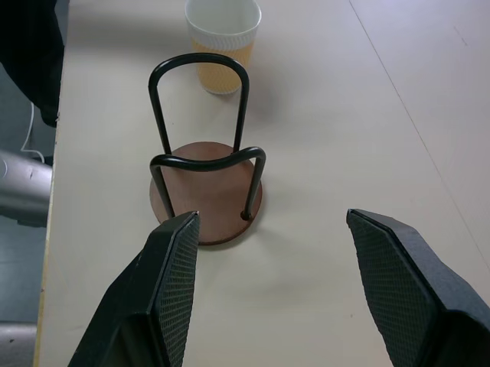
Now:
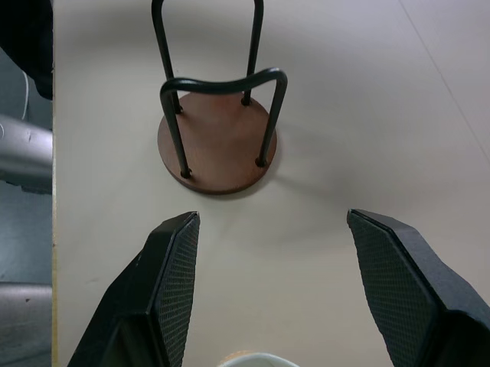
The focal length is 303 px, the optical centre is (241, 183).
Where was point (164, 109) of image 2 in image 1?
[154, 177]
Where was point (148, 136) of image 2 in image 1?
[141, 186]
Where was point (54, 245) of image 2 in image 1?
[43, 291]
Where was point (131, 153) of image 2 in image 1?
[124, 202]
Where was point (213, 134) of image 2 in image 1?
[202, 187]
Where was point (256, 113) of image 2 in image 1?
[242, 169]
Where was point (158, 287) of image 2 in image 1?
on the gripper
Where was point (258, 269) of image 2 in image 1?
[239, 321]
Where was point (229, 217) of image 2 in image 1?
[213, 268]
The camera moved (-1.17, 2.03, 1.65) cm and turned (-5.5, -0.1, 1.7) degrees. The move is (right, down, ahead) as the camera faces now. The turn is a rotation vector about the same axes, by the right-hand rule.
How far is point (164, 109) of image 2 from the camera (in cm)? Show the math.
Match in image 1: (154, 177)
Lens distortion: small
Without the rotation = (154, 177) rotated by (5.5, 0.1, -1.7) degrees = (153, 150)
Parallax in y = 150 - 109 = 41 px
Pixels from centre = 150 - 183 = -33 px
Depth = (focal length · move down - pixels from centre · move ahead) / parallax = (303 · 2.03 - (-33) · 1.65) / 41 = (615.09 - (-54.45)) / 41 = 669.54 / 41 = 16.3 cm
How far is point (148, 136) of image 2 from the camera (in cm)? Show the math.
Match in image 1: (141, 186)
Lens distortion: small
Without the rotation = (141, 186) rotated by (5.5, 0.1, -1.7) degrees = (141, 160)
Parallax in y = 160 - 136 = 24 px
Pixels from centre = 160 - 183 = -23 px
Depth = (focal length · move down - pixels from centre · move ahead) / parallax = (303 · 2.03 - (-23) · 1.65) / 24 = (615.09 - (-37.95)) / 24 = 653.04 / 24 = 27.2 cm
